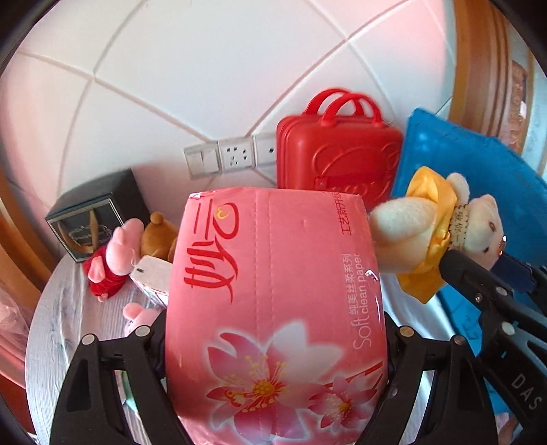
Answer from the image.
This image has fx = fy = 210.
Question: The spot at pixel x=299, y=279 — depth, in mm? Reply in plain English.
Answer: I'd estimate 78 millimetres.

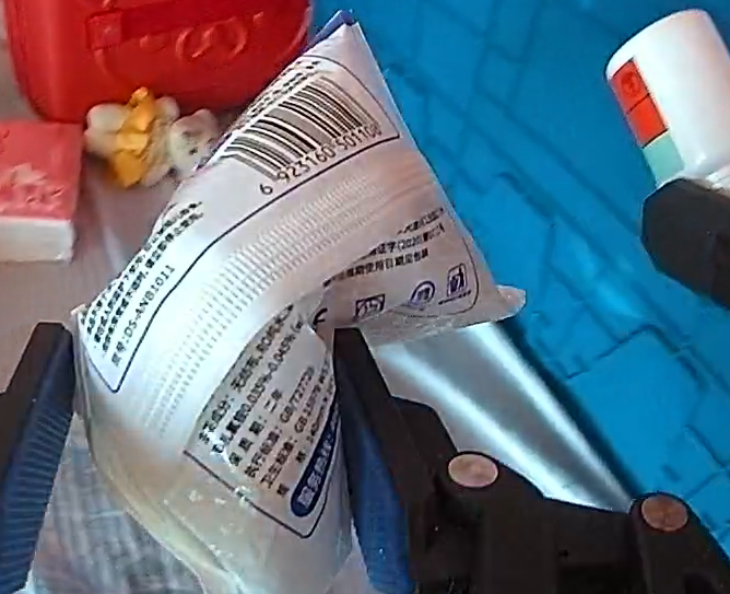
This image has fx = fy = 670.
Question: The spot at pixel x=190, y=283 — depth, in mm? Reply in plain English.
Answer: I'd estimate 104 millimetres.

